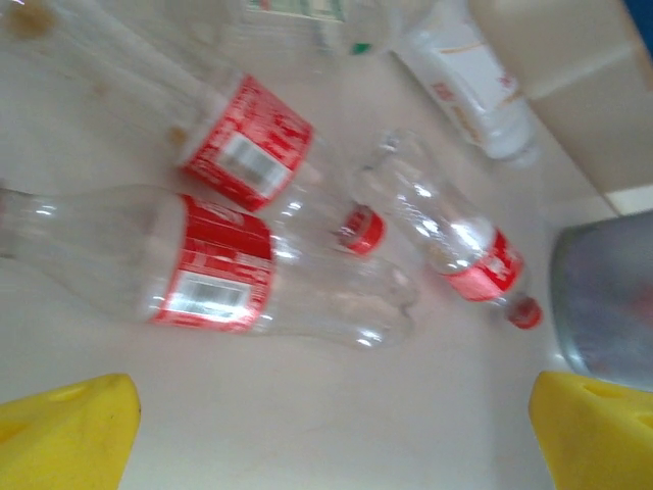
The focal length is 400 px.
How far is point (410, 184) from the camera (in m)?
0.287
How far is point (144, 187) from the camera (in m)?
0.198
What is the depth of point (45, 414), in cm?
7.2
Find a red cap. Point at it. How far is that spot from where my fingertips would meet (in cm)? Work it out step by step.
Where the fingertips would meet: at (333, 393), depth ~ 9.4 cm
Red cap: at (526, 315), depth ~ 37.5 cm
Ahead = object depth - fingertip depth = 37.5 - 9.4 = 28.1 cm
Right of the fingertips ~ 18.6 cm
Down from the fingertips ~ 3.2 cm
Total distance = sqrt(ahead**2 + right**2 + down**2) = sqrt(28.1**2 + 18.6**2 + 3.2**2) = 33.8 cm
